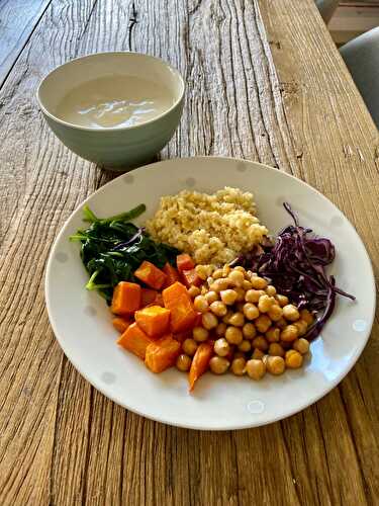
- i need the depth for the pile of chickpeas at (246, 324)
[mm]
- 558 mm
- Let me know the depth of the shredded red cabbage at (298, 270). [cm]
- 59.9 cm
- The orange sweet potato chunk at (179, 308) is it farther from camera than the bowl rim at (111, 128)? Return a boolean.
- false
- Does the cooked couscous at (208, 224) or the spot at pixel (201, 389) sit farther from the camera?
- the cooked couscous at (208, 224)
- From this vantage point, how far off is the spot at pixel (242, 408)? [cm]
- 50.1 cm
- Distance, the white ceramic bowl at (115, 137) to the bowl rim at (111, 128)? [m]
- 0.019 m
